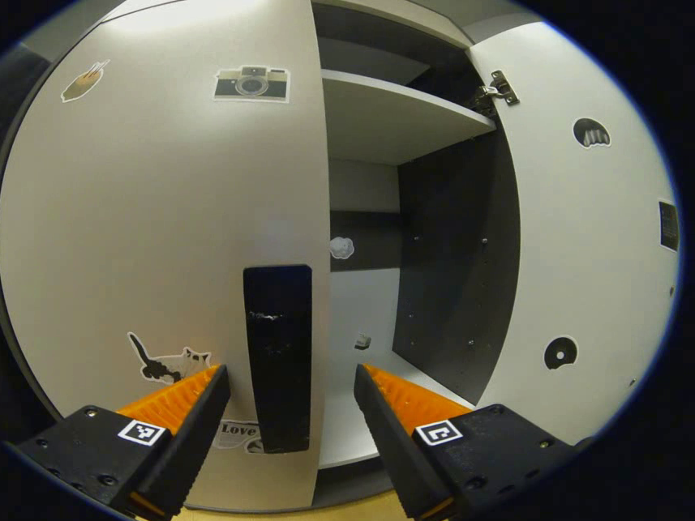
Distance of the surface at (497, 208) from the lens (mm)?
Maybe 291 mm.
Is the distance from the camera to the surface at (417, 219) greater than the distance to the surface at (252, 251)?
yep
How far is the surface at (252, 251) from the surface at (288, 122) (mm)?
It comes to 90 mm.
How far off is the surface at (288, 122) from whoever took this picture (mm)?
131 mm.
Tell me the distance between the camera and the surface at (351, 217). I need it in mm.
It's about 470 mm away.
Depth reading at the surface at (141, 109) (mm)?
Estimated at 94 mm.
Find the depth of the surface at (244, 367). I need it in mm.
Depth: 137 mm.
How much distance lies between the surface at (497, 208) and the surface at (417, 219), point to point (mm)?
Somewhere around 181 mm.
